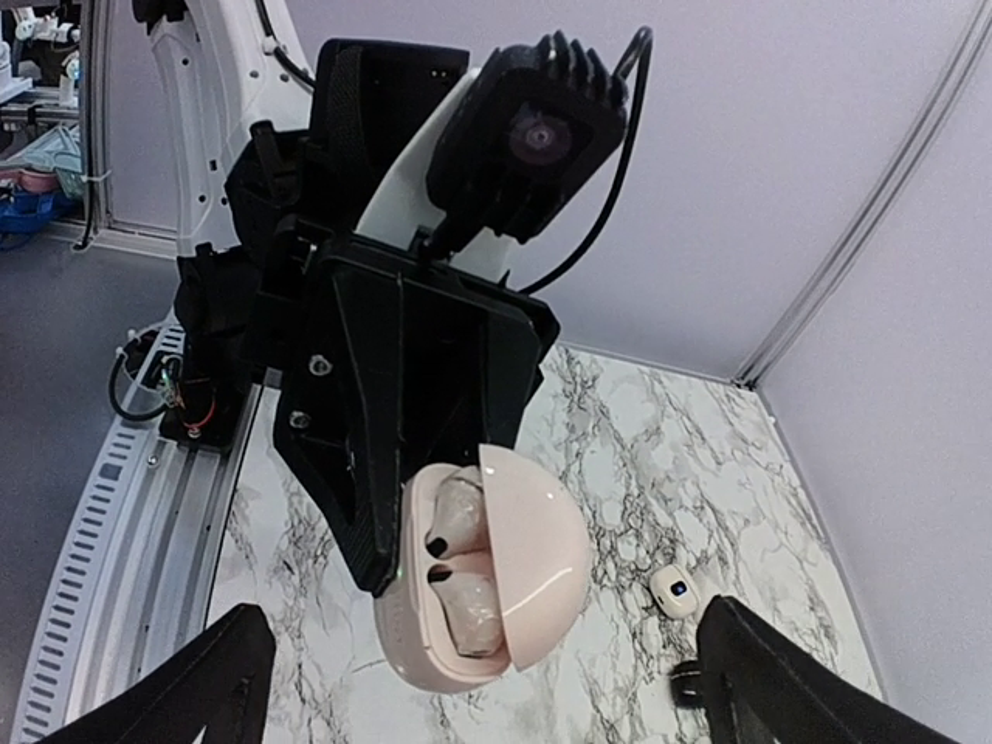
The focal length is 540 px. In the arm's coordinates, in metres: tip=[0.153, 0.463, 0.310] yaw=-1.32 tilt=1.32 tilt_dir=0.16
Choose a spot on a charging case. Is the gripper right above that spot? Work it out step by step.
Charging case: at (538, 557)
Where the gripper would land: (488, 639)
Offset right in the picture ~ 0.004 m
Offset up in the picture ~ 0.011 m
Picture right, in the arm's axes = (cos(yaw), sin(yaw)) = (cos(-1.32), sin(-1.32)) = (0.248, -0.969)
Picture up, in the arm's axes = (-sin(yaw), cos(yaw)) = (0.969, 0.248)
Move = offset right * picture right + offset up * picture up = 0.004 * (0.248, -0.969) + 0.011 * (0.969, 0.248) = (0.012, -0.001) m
New position = tip + move = (0.153, 0.463) + (0.012, -0.001) = (0.165, 0.462) m
Length of the move = sqrt(0.012**2 + (-0.001)**2) = 0.012 m
Lined up (within 0.02 m)? 0.012 < 0.02, so yes
